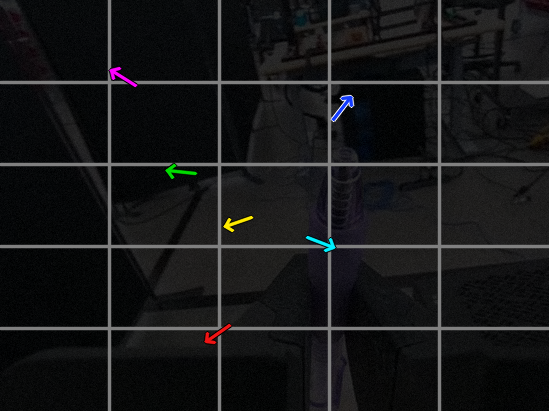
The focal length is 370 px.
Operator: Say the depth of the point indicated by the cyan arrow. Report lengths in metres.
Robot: 0.08
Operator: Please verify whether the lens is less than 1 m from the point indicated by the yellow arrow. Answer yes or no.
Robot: No
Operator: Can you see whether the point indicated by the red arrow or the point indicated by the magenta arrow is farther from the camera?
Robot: point indicated by the magenta arrow
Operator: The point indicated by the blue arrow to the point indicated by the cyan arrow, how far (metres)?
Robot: 2.20
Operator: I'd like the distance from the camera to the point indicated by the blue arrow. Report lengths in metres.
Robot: 2.14
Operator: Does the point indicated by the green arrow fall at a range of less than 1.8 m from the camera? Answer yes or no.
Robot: No
